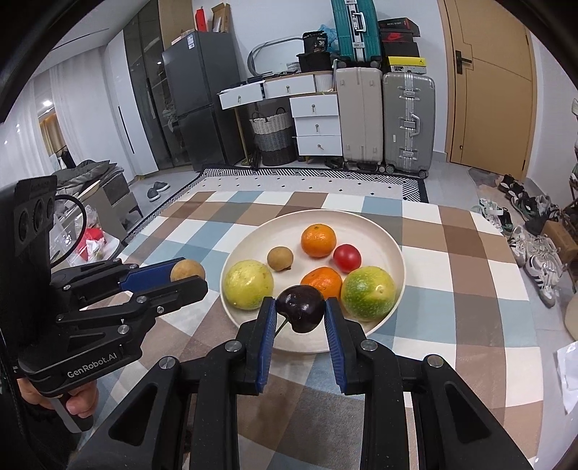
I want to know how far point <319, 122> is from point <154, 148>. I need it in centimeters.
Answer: 218.2
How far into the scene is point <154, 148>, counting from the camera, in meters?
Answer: 2.157
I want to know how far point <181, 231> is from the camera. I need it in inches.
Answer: 14.7
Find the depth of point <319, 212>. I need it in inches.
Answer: 11.8
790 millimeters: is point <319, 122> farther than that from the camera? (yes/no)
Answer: Yes
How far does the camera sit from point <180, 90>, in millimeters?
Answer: 1450
